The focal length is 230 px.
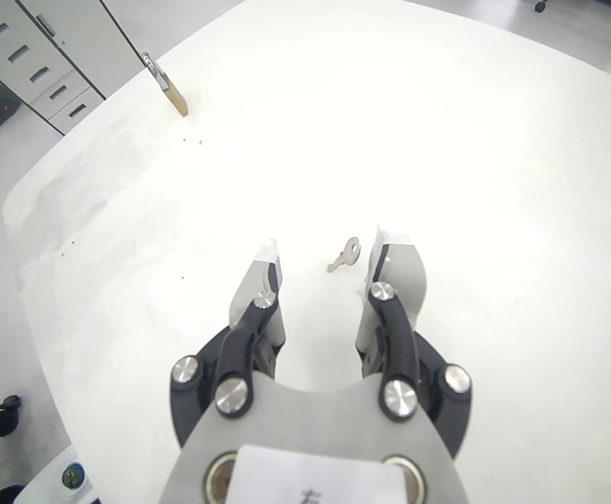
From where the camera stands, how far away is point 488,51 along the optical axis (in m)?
0.22

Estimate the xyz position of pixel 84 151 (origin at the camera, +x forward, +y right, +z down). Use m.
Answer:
(0.286, -0.301, -0.113)

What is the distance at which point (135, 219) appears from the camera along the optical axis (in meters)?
0.22

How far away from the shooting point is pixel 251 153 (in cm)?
22.2

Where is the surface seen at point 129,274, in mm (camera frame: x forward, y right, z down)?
(196, -160, 35)

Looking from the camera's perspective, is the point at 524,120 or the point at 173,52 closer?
the point at 524,120

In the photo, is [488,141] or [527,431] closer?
[527,431]

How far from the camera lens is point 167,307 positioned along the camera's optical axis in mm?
176

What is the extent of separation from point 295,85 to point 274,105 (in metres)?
0.04

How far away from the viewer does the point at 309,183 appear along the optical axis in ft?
0.65

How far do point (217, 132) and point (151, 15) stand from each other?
3.19 meters

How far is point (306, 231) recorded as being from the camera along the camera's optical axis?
0.590 feet

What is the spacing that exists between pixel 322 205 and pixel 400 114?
0.12 meters

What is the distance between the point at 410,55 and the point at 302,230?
0.23 m

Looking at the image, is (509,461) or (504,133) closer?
(509,461)

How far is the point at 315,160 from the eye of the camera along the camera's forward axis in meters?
0.20

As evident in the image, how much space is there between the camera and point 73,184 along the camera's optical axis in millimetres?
264

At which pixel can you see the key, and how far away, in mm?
(346, 255), 163 mm
